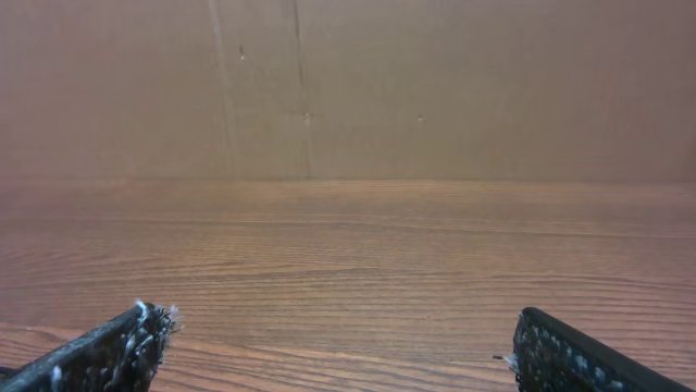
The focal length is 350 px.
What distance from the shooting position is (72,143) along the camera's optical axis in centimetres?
70.5

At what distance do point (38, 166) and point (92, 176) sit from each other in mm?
127

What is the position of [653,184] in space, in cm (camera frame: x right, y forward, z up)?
(49.0, 55.5, 1.6)

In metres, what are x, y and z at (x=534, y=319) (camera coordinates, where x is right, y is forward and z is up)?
(0.047, 0.087, -0.031)

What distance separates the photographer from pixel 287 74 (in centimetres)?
58.6

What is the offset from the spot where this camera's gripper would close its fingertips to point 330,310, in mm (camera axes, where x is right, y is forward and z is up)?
(-14, 256, -81)

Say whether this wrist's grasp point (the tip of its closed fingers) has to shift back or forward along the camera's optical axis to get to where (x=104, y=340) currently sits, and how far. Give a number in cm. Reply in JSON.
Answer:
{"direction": "back", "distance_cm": 2.3}

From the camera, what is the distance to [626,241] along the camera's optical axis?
1.393ft

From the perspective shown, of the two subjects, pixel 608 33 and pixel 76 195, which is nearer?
pixel 608 33

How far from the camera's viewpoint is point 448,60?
0.54 m

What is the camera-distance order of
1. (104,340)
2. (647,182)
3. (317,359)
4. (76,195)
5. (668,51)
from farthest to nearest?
(76,195) → (647,182) → (668,51) → (317,359) → (104,340)

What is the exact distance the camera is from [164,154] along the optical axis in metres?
0.68

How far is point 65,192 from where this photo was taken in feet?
2.20

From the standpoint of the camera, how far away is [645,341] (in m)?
0.30

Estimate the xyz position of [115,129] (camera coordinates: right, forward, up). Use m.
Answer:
(-0.443, 0.677, 0.127)

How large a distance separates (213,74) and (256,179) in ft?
0.65

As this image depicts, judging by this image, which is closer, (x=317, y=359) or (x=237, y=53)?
(x=317, y=359)

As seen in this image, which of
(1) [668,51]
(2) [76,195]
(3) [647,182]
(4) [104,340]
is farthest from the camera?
(2) [76,195]

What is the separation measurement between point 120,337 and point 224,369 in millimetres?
258

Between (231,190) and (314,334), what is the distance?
0.38 metres

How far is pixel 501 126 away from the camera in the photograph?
0.57 meters

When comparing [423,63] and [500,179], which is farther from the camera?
[500,179]

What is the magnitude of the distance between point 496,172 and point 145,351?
60.9 cm

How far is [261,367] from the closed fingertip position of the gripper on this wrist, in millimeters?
242

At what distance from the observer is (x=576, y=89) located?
0.53 m

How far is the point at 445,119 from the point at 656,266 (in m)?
0.33

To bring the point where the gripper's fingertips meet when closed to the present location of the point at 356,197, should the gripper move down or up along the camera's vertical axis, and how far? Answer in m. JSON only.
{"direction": "up", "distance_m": 0.030}
